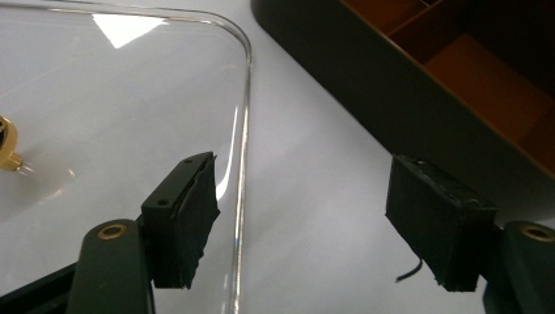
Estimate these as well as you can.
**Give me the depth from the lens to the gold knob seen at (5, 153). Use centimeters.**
Looks like 13.2 cm.

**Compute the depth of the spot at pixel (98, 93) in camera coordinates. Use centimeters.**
About 18.4 cm.

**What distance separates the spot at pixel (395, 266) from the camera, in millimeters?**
About 156 mm from the camera.

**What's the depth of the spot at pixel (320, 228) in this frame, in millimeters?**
Depth: 161 mm.

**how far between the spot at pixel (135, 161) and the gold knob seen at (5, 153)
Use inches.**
Approximately 2.2 in.

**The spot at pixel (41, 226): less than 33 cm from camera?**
Yes.

